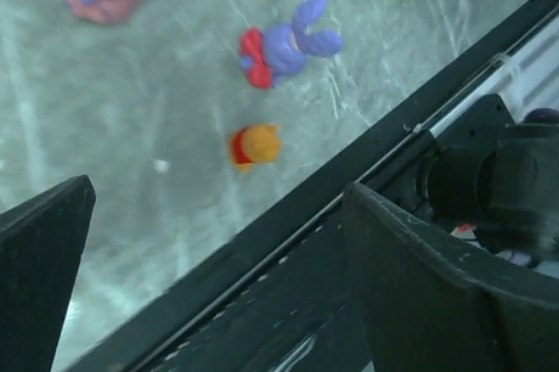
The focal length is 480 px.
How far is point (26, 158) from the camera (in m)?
0.303
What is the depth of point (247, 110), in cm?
35.8
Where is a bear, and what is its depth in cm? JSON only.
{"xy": [255, 146], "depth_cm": 31.2}
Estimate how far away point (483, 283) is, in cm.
7.2
